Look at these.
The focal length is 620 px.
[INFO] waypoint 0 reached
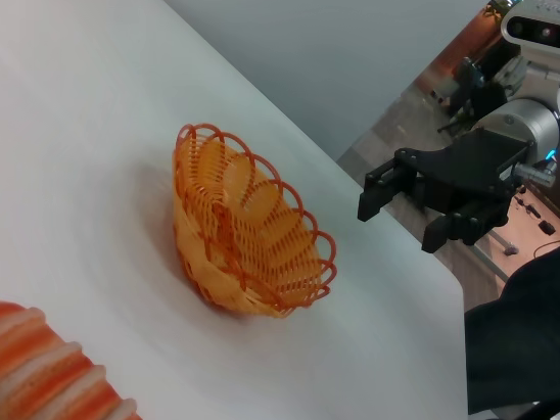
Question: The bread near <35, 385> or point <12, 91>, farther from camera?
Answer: point <12, 91>

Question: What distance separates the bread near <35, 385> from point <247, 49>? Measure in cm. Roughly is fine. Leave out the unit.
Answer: 67

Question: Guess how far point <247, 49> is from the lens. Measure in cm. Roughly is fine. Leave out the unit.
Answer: 82

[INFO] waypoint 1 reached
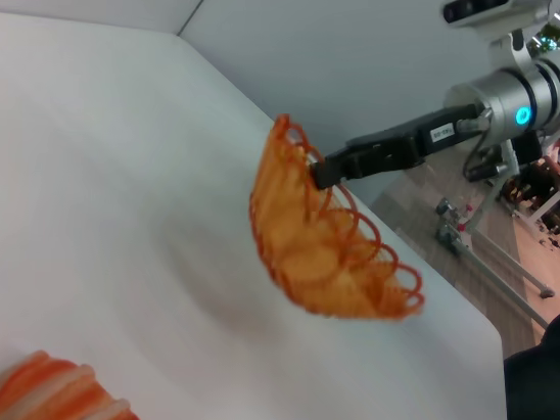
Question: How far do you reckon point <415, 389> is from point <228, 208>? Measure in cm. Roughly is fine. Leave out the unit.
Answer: 21

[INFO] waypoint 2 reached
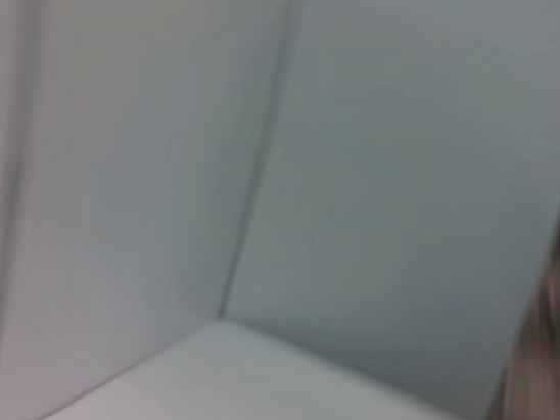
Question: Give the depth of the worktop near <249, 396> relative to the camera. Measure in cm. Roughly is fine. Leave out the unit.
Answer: 60

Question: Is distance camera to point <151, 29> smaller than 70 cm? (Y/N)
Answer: Y

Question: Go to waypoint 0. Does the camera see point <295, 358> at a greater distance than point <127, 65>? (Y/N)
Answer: N

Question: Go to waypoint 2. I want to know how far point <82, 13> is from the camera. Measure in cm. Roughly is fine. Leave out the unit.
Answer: 40

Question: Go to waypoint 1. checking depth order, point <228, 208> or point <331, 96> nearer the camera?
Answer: point <228, 208>

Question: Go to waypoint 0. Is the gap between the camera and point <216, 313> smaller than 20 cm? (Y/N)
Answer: N

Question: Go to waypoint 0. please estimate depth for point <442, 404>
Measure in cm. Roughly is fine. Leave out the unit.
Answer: 50

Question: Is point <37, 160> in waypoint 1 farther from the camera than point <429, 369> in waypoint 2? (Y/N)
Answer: N

